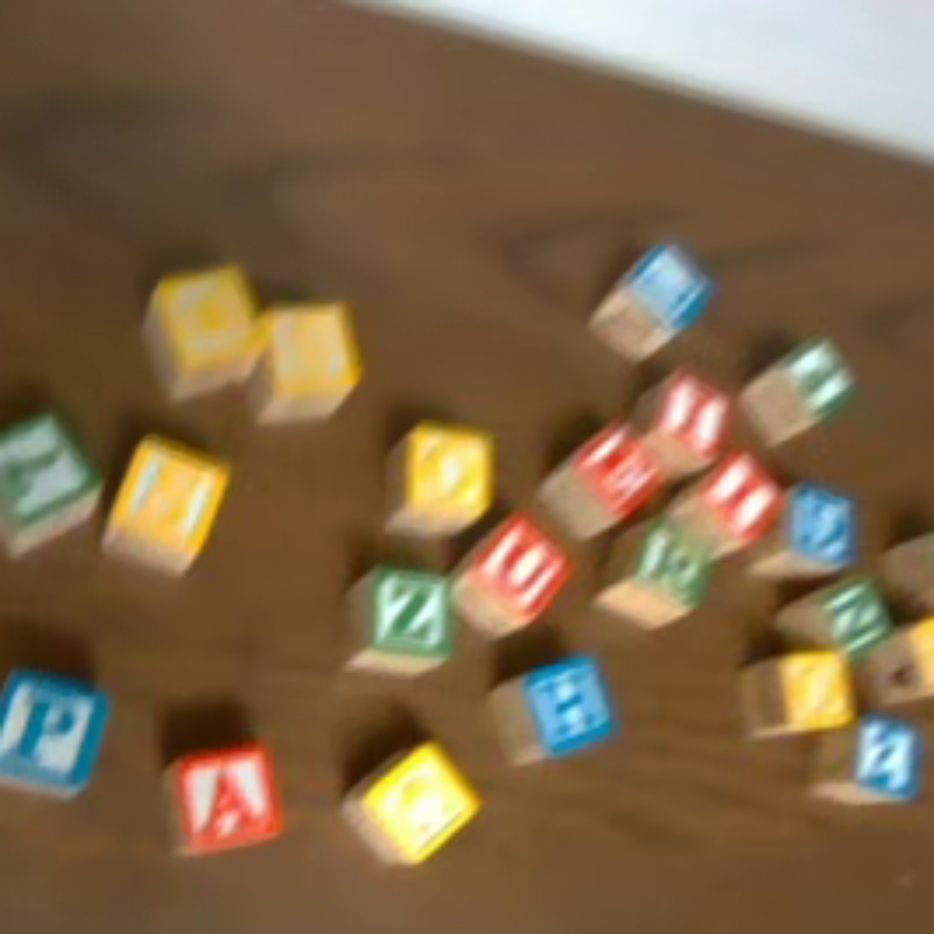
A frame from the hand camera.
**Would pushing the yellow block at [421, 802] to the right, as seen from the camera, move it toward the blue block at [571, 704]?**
yes

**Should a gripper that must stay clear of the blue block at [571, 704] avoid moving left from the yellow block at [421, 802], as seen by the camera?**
no

